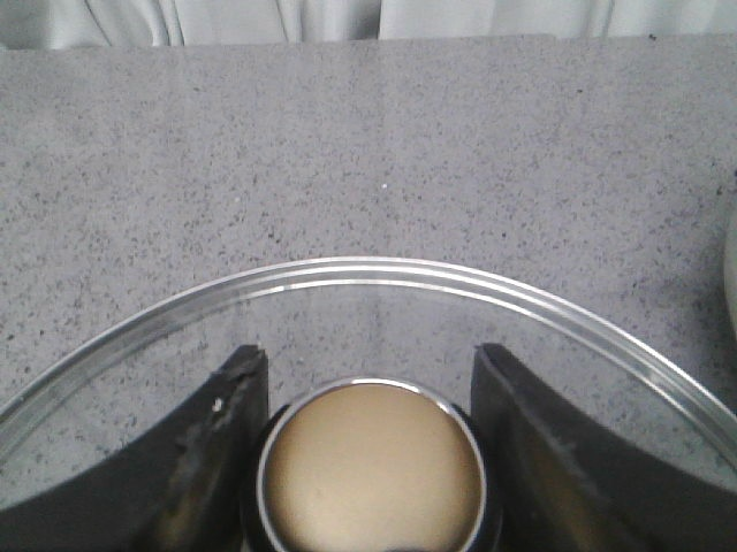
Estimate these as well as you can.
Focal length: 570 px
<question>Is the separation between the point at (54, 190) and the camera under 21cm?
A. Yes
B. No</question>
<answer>B</answer>
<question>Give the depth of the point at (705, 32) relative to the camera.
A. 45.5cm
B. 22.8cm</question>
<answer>A</answer>
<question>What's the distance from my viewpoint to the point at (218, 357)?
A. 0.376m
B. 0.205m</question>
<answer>B</answer>
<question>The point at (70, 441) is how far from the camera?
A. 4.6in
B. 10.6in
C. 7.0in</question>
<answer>C</answer>
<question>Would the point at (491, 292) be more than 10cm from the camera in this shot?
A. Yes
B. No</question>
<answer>A</answer>
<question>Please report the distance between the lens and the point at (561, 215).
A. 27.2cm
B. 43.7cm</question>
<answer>A</answer>
